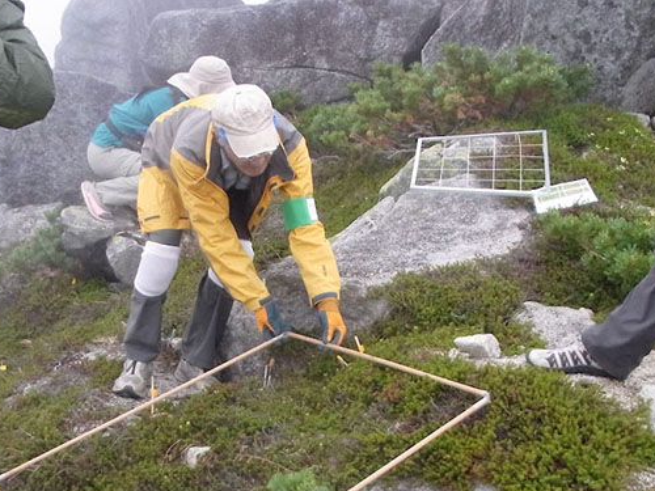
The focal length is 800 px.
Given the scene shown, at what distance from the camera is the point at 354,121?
430 inches

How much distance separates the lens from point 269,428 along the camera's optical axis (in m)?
5.51

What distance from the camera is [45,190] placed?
14135 millimetres

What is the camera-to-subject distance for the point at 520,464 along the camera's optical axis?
4.47 meters

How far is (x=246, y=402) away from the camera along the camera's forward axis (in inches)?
235

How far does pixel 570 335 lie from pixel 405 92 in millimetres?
5222

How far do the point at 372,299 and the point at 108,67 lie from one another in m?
14.0

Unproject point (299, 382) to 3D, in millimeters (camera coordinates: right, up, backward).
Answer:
(-218, -1038, -6069)

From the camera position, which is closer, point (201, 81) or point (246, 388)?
point (246, 388)

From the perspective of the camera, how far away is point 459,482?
451 centimetres

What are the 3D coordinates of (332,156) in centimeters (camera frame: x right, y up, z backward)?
(6, 132, -1185)

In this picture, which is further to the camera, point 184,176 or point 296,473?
point 184,176

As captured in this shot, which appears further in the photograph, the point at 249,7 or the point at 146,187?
the point at 249,7

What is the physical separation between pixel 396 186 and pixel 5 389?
4.96 meters

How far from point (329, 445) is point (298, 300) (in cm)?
201

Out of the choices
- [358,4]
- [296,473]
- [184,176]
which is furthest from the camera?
[358,4]

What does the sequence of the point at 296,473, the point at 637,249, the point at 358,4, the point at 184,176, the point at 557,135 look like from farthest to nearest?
the point at 358,4 > the point at 557,135 > the point at 637,249 > the point at 184,176 > the point at 296,473

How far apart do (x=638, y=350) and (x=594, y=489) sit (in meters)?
0.98

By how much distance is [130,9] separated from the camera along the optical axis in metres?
19.3

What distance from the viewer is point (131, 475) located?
5271 mm

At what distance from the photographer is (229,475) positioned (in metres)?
5.12

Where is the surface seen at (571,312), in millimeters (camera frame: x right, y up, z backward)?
(1915, -523, -6460)

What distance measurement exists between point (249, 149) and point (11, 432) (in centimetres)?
309
